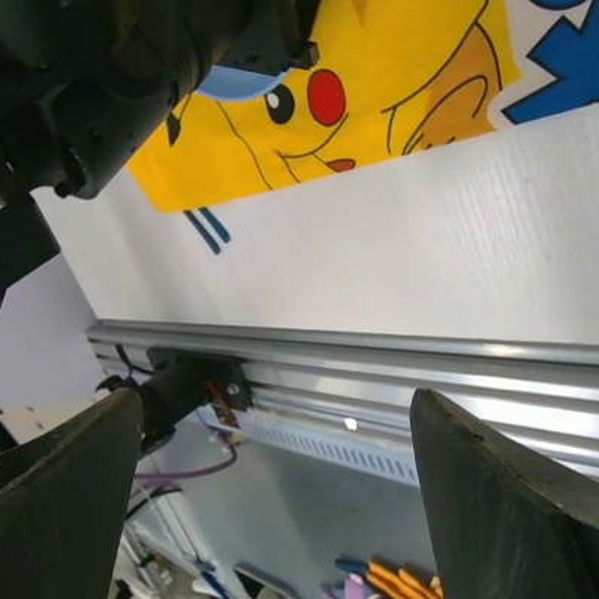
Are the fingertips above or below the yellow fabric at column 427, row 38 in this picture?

below

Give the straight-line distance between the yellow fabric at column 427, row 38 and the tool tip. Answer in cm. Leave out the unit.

24.6

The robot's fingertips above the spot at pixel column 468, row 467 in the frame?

yes

